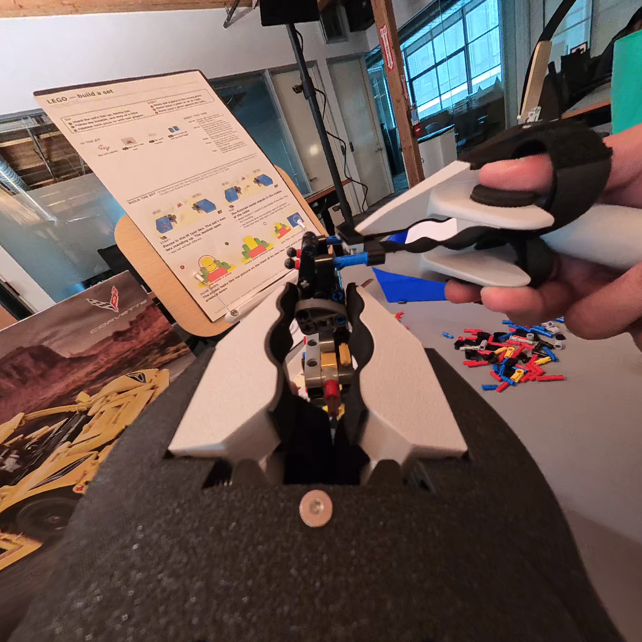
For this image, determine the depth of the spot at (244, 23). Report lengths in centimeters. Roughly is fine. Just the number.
349
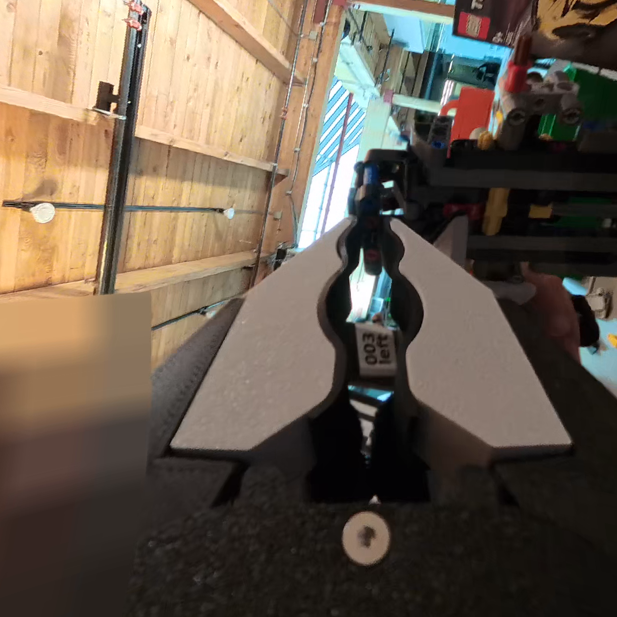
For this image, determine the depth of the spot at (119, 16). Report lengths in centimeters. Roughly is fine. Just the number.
289
